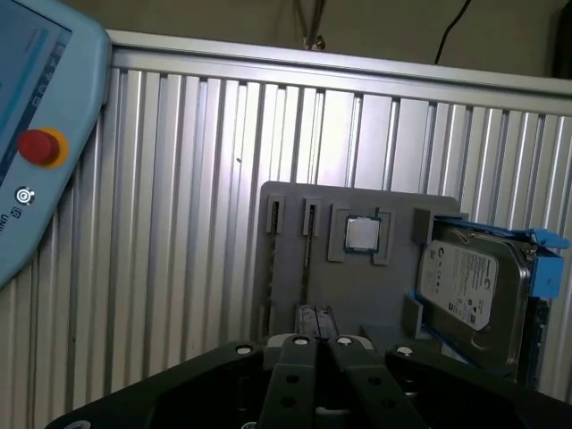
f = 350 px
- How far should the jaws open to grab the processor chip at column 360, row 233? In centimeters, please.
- The processor chip at column 360, row 233 is approximately 3.3 centimetres in width.
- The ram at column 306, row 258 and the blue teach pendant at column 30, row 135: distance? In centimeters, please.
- The Euclidean distance from the ram at column 306, row 258 to the blue teach pendant at column 30, row 135 measures 27.3 centimetres.
